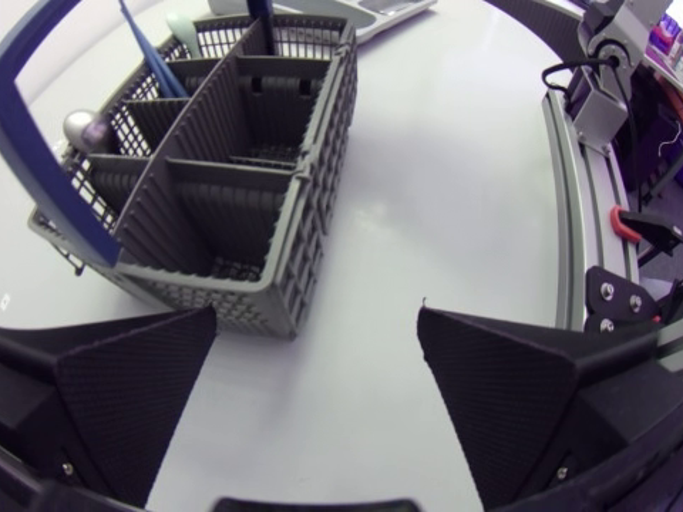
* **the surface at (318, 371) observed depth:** 20.7 cm
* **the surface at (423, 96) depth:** 33.2 cm
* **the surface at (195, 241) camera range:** 18.8 cm
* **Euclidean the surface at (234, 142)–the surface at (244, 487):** 24.3 cm
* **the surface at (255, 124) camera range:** 23.0 cm
